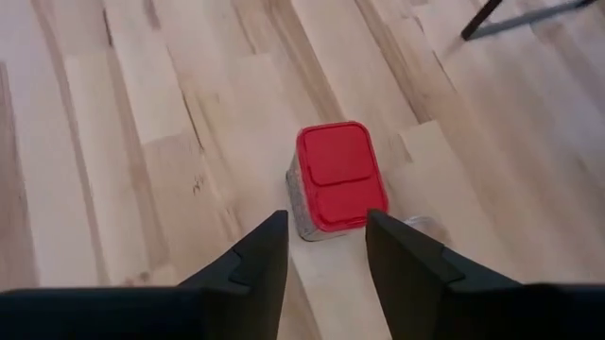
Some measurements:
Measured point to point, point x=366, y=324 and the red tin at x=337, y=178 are 13.0 cm apart.
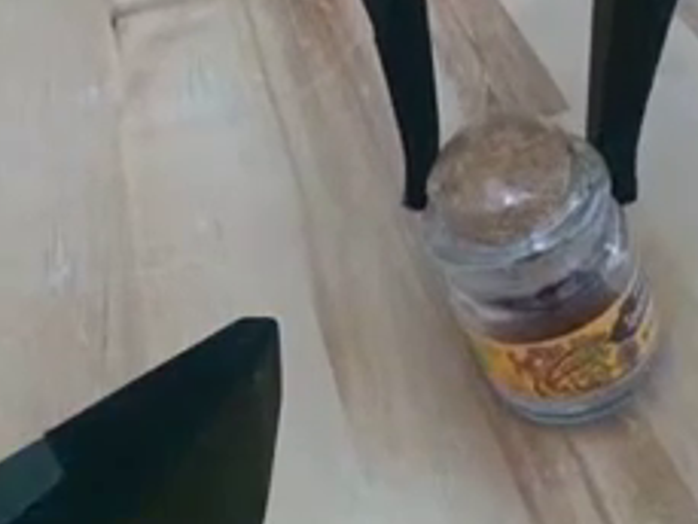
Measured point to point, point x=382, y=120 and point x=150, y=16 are 11.8 cm apart.
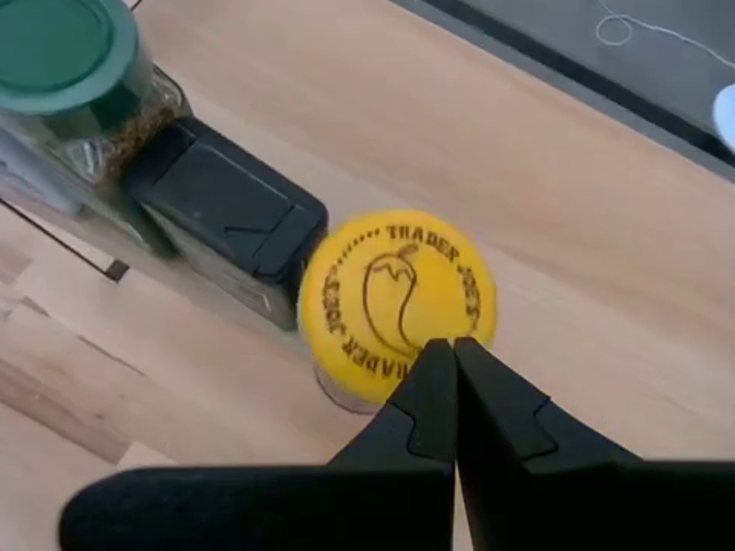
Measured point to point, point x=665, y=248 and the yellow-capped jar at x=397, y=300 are 20.1 cm apart.
